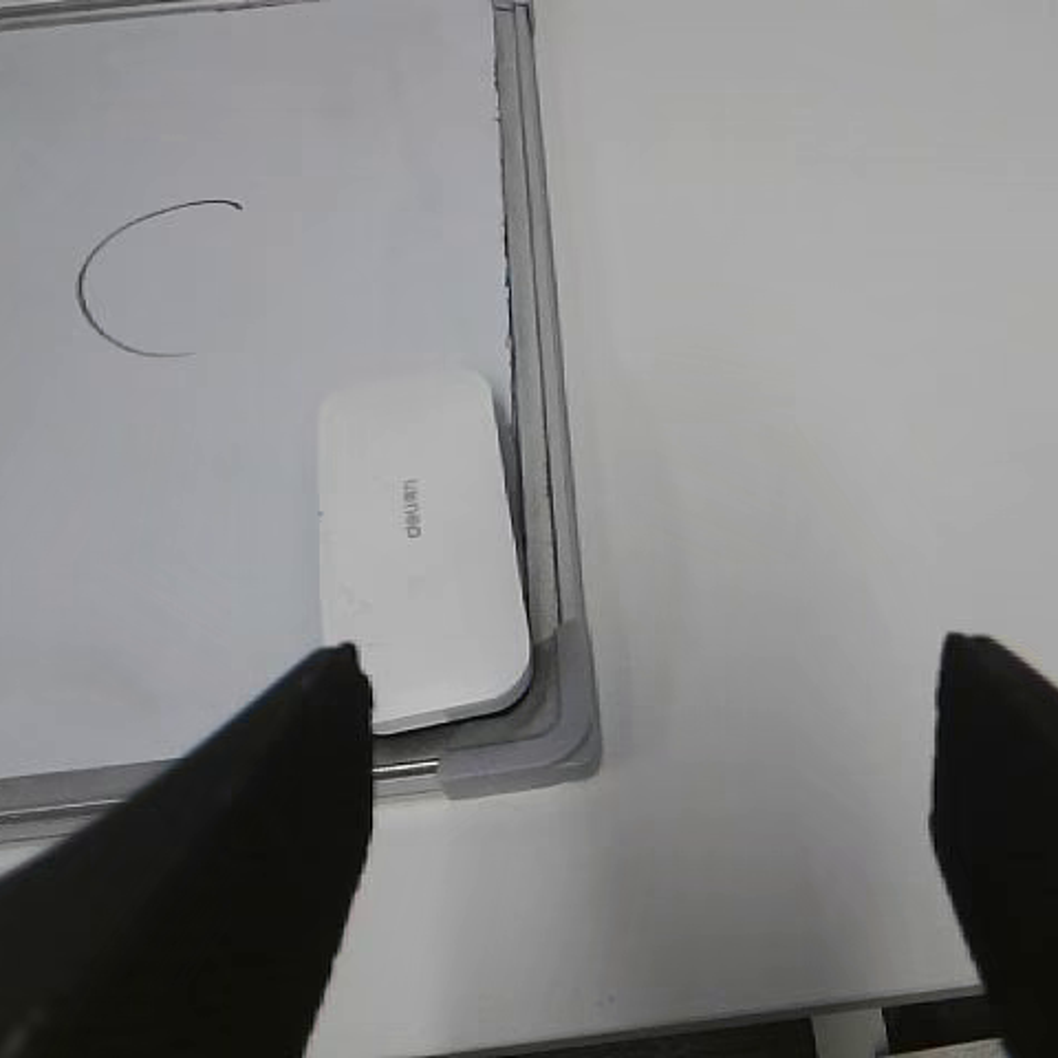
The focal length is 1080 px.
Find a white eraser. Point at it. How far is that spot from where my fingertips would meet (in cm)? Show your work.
Where the fingertips would meet: at (649, 715), depth ≈ 12.1 cm
White eraser: at (422, 583), depth ≈ 31.0 cm
Ahead = object depth - fingertip depth = 31.0 - 12.1 = 18.9 cm
Right of the fingertips ≈ -6.7 cm
Down from the fingertips ≈ 0.2 cm
Straight-line distance = √(ahead² + right² + down²) = √(18.9² + (-6.7)² + 0.2²) = 20.1 cm
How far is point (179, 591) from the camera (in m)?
0.337
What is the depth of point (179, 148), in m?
0.484
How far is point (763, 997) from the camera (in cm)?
26.3
